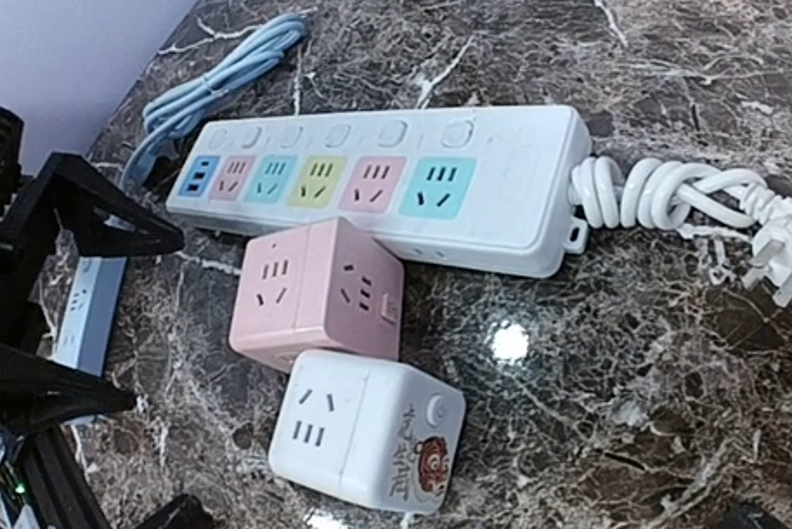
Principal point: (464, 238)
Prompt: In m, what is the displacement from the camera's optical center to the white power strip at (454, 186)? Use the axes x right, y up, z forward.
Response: (-0.004, 0.025, 0.279)

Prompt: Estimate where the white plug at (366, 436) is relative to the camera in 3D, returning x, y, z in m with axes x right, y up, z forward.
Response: (-0.035, -0.072, 0.207)

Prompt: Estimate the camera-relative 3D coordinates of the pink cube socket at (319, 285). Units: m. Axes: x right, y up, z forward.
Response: (-0.062, -0.020, 0.249)

